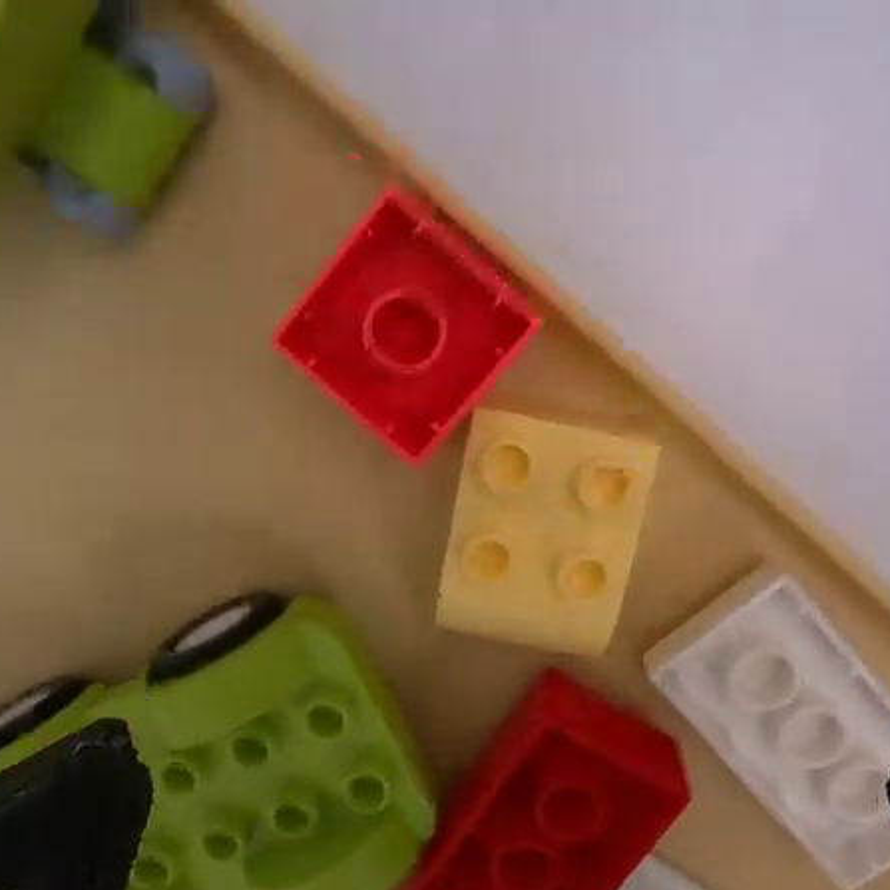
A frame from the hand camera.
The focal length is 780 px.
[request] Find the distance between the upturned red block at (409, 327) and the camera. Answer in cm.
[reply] Its depth is about 12.5 cm.
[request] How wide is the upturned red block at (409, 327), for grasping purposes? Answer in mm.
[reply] Around 31 mm, I'd say.
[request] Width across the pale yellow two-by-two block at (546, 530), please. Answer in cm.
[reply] Maybe 3.2 cm.
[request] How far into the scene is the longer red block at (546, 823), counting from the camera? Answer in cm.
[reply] Roughly 14.5 cm from the viewpoint.
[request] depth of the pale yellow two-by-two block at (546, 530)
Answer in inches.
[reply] Looks like 5.2 in.
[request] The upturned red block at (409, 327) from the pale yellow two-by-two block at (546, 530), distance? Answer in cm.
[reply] I'd say 4.1 cm.
